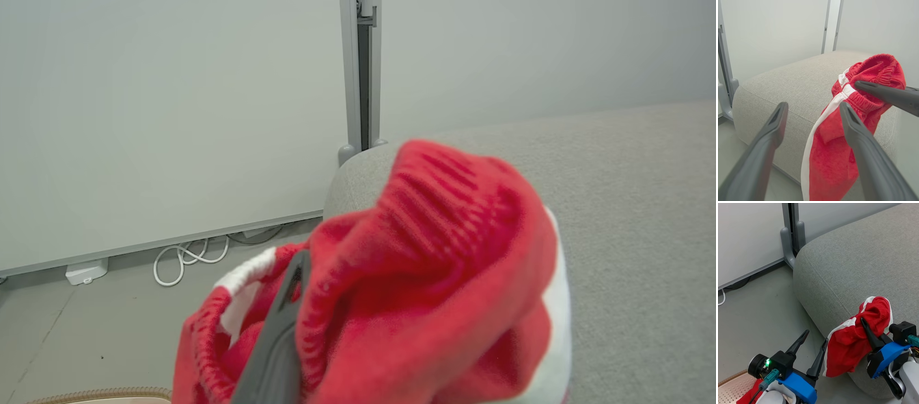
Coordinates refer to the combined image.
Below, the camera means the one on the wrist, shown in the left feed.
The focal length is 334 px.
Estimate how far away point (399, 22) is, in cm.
61.4
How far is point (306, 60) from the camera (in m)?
0.632
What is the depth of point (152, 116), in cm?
64.9
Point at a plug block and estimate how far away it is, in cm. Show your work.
Location: (87, 271)
Endpoints: (66, 276), (107, 268)
Size in pixels = √((107 − 66)² + (276 − 268)²) = 42 px
Actual size ≈ 10.1 cm
Distance = focal length × actual size / size in pixels = 334 × 10.1 / 42 = 80.3 cm
